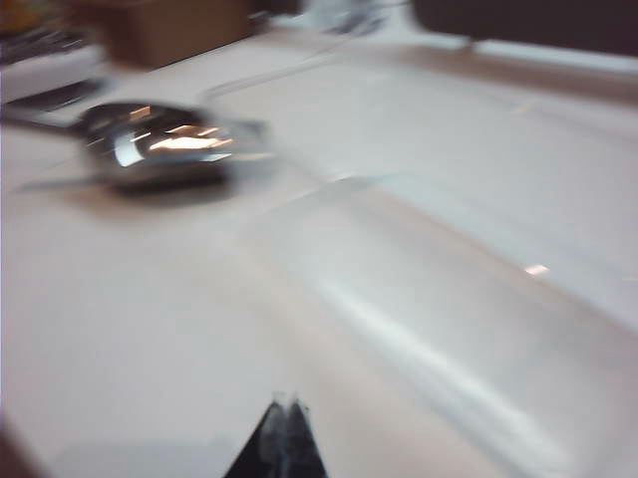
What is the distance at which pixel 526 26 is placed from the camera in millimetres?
575

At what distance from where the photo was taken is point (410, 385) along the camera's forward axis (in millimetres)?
237

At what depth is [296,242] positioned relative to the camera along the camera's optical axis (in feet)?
1.109

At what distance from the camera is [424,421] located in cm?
22.1

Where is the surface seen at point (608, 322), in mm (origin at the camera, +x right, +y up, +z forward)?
(162, -48, 260)

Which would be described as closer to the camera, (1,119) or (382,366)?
(382,366)

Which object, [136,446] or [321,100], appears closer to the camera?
[136,446]

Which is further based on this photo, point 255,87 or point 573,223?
point 255,87

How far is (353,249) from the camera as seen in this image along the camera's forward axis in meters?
0.327

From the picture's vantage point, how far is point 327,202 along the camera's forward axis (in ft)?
1.237

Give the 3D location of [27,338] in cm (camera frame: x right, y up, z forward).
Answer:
(-18.4, -6.1, 28.1)

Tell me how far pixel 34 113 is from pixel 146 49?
0.597 ft

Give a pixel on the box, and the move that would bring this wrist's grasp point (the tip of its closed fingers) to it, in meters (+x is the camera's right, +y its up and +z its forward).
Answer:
(448, 299), offset (0.086, 0.007, 0.172)

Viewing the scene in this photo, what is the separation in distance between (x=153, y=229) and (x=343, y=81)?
344mm

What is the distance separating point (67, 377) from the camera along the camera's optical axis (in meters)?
0.256

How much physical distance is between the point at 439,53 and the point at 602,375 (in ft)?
1.773

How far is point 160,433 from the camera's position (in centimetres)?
22.8

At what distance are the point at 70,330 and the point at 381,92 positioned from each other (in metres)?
0.426

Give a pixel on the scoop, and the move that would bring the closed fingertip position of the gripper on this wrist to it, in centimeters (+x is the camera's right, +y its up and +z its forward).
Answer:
[164, 145], offset (-12.7, 12.4, 27.7)
